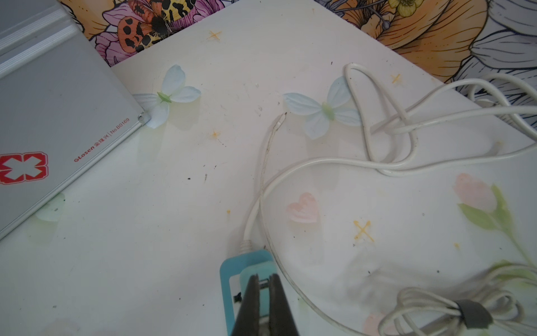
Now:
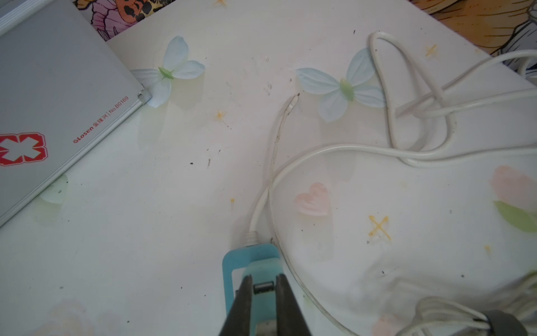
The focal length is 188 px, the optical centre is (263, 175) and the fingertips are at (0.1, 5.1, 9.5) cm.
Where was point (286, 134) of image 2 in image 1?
[275, 148]
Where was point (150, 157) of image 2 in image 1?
[149, 174]
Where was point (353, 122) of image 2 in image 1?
[335, 139]
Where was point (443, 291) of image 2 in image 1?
[420, 284]
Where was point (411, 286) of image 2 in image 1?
[393, 282]
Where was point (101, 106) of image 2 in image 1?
[103, 127]
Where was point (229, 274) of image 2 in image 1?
[227, 280]
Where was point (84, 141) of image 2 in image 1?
[84, 160]
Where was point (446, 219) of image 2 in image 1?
[419, 222]
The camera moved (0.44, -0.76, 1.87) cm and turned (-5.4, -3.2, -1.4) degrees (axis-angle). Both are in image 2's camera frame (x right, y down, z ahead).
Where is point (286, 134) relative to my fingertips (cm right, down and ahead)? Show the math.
Same point in image 1: (275, 148)
Lens distortion: small
Corrected for the turn = (275, 148) rotated by (5.4, 3.2, 1.4) degrees = (287, 130)
Shift in y = 130 − 134 = -4 px, too small to triangulate
Depth by eye ≈ 22.2 cm
Right of the camera ≈ 2.7 cm
Down from the camera ≈ -4.5 cm
From the fingertips = (right, down, depth) − fingertips = (2.7, -4.5, 22.2) − (0.1, 5.1, 9.5) = (2.6, -9.6, 12.7) cm
Between the fingers? no
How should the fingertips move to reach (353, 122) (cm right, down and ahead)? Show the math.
Same point in image 1: (335, 139)
Lens distortion: small
Corrected for the turn = (335, 139) rotated by (5.4, 3.2, 1.4) degrees = (350, 121)
Shift in x = 350 − 353 = -3 px, too small to triangulate
Depth by eye ≈ 22.2 cm
Right of the camera ≈ 10.7 cm
Down from the camera ≈ -5.8 cm
From the fingertips = (right, down, depth) − fingertips = (10.7, -5.8, 22.2) − (0.1, 5.1, 9.5) = (10.6, -10.9, 12.7) cm
Between the fingers? no
